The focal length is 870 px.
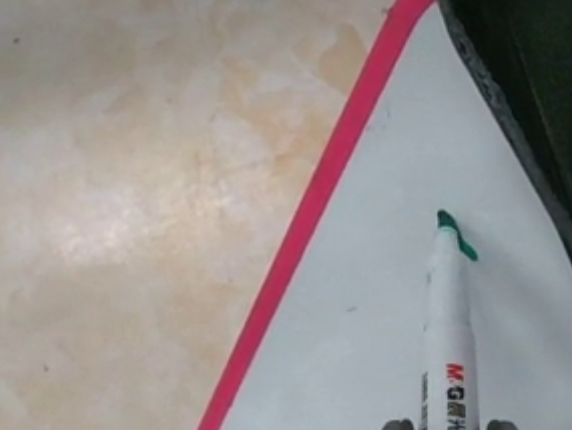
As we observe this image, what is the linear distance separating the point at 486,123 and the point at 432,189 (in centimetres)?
2.0

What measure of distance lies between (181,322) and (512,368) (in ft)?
0.714

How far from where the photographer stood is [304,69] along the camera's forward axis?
1.351ft

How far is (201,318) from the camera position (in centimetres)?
37.9

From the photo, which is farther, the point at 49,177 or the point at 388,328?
the point at 49,177

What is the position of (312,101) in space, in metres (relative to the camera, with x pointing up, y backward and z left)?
(0.050, -0.406, -0.013)

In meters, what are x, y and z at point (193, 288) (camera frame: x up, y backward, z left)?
(-0.032, -0.384, 0.037)

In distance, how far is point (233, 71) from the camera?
1.365 feet

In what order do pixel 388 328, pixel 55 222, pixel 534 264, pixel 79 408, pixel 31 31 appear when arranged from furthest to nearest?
pixel 31 31
pixel 55 222
pixel 79 408
pixel 388 328
pixel 534 264

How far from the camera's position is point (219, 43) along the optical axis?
0.422 m

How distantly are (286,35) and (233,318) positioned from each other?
0.134 metres

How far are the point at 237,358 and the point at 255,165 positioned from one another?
0.564 ft

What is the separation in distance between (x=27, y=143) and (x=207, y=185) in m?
0.081

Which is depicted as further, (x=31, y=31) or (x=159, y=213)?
(x=31, y=31)

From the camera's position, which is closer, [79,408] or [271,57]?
[79,408]

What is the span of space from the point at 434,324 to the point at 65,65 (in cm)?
31.3

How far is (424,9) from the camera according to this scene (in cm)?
17.2

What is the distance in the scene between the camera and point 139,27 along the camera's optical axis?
1.410ft

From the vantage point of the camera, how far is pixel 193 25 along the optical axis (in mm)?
426

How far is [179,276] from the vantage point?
0.387 metres

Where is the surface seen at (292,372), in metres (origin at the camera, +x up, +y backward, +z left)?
(-0.041, -0.226, -0.002)

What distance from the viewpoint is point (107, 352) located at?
381 millimetres

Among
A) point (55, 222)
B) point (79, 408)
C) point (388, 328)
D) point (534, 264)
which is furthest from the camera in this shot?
point (55, 222)
